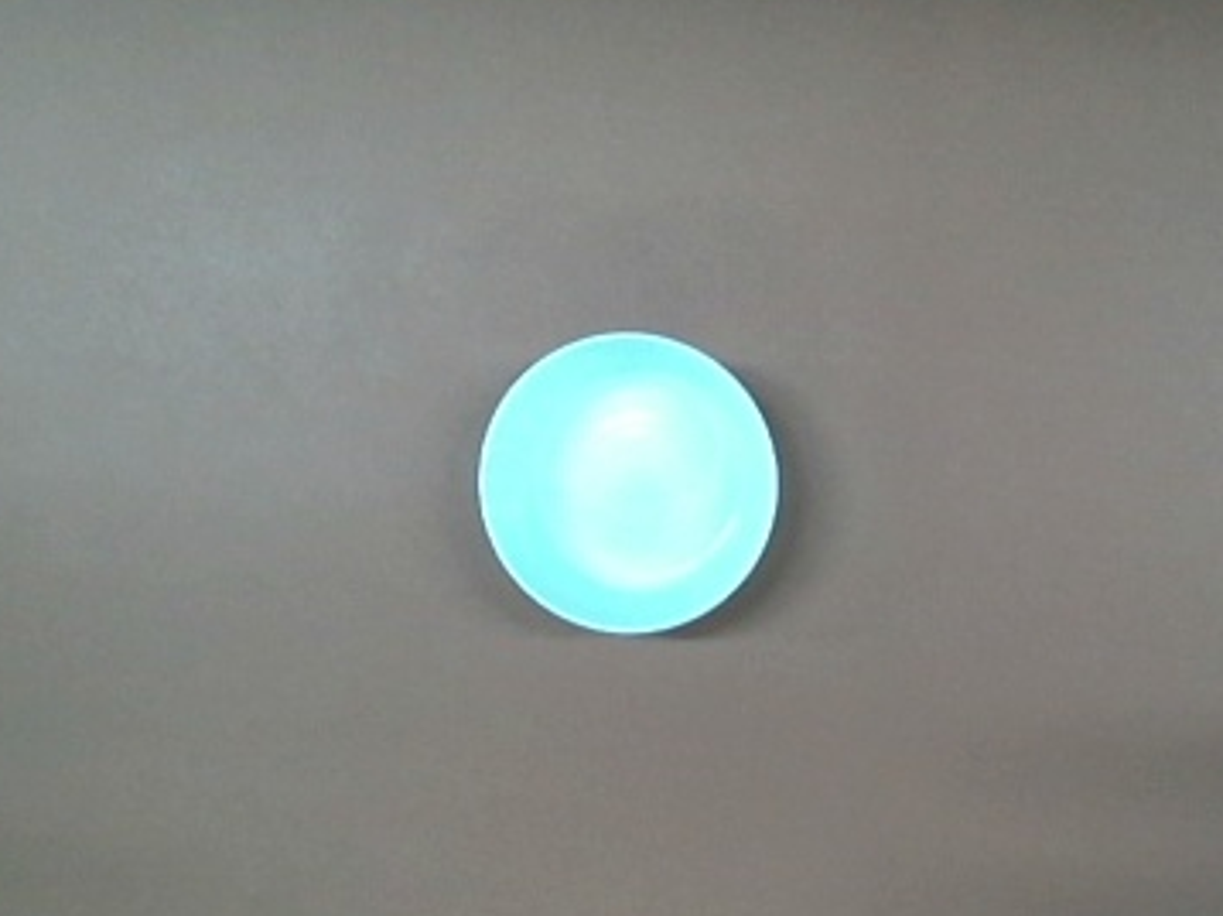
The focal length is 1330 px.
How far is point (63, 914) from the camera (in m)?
0.59
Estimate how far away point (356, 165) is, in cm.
57.1
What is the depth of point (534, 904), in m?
0.59
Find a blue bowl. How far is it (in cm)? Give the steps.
Position in the image: (626, 456)
Opposite edges: (628, 333), (628, 634)
Span in pixels = 634 - 333 = 301 px
Actual span ≈ 12.5 cm
Distance from the camera = focal length · actual span / span in pixels = 1330 · 12.5 / 301 = 55.2 cm
